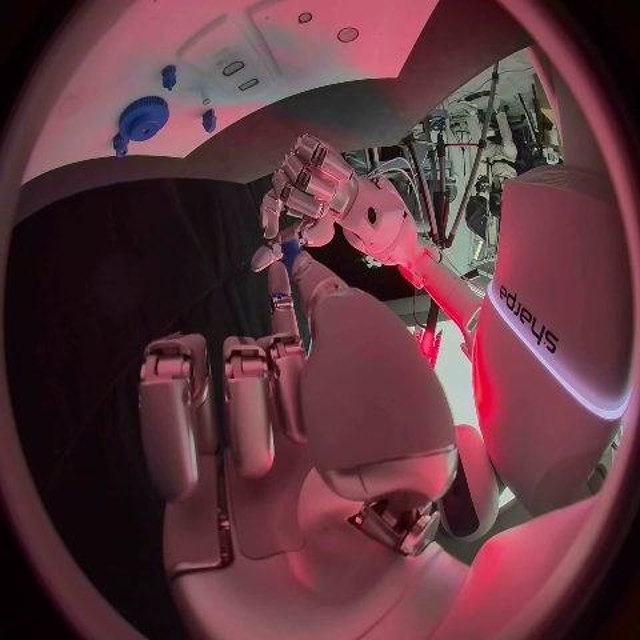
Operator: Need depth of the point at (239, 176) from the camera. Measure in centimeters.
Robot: Around 53.2 cm
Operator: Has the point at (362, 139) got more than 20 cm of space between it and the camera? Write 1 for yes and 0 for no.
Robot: 1
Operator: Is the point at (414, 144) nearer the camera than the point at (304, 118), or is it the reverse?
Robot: The point at (304, 118)
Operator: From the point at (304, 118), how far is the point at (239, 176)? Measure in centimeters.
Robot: Around 37.4 cm
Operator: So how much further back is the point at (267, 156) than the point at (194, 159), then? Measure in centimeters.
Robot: Around 16.8 cm
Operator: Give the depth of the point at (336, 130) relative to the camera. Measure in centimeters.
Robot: Around 35.3 cm
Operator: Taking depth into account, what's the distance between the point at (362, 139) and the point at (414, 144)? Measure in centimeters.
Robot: Around 20.9 cm
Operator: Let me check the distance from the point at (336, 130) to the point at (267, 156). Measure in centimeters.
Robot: Around 21.4 cm
